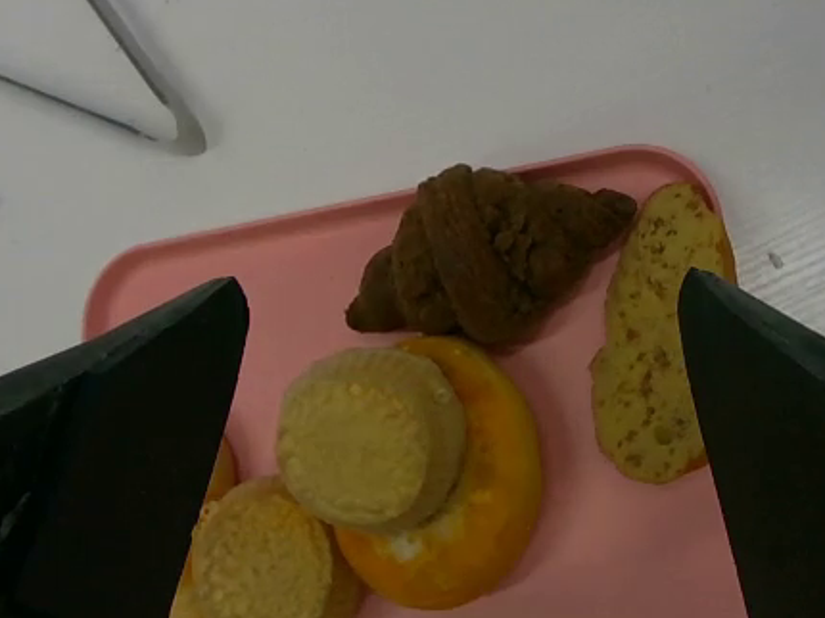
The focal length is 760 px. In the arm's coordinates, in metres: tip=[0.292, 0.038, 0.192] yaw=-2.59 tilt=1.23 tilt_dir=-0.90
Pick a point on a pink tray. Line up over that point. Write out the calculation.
Pink tray: pixel (626, 567)
Where the gripper would land: (606, 373)
Offset right in the picture ≈ -0.001 m
Offset up in the picture ≈ -0.069 m
Picture right, in the arm's axes = (cos(yaw), sin(yaw)) = (cos(-2.59), sin(-2.59)) = (-0.852, -0.524)
Picture up, in the arm's axes = (-sin(yaw), cos(yaw)) = (0.524, -0.852)
Move = offset right × picture right + offset up × picture up = -0.001 × (-0.852, -0.524) + (-0.069) × (0.524, -0.852) = (-0.035, 0.059) m
New position = tip + move = (0.292, 0.038) + (-0.035, 0.059) = (0.257, 0.097) m
Length of the move = √((-0.035)² + 0.059²) = 0.069 m
Lined up before the move (within 0.02 m)? 0.069 ≥ 0.02, so no
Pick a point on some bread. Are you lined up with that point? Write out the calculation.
Bread: pixel (647, 430)
Where the gripper would land: (606, 373)
Offset right in the picture ≈ 0.015 m
Offset up in the picture ≈ -0.021 m
Picture right, in the arm's axes = (cos(yaw), sin(yaw)) = (cos(-2.59), sin(-2.59)) = (-0.852, -0.524)
Picture up, in the arm's axes = (-sin(yaw), cos(yaw)) = (0.524, -0.852)
Move = offset right × picture right + offset up × picture up = 0.015 × (-0.852, -0.524) + (-0.021) × (0.524, -0.852) = (-0.024, 0.010) m
New position = tip + move = (0.292, 0.038) + (-0.024, 0.010) = (0.268, 0.048) m
Length of the move = √((-0.024)² + 0.010²) = 0.026 m
Lined up (within 0.02 m)? 0.026 ≥ 0.02, so no
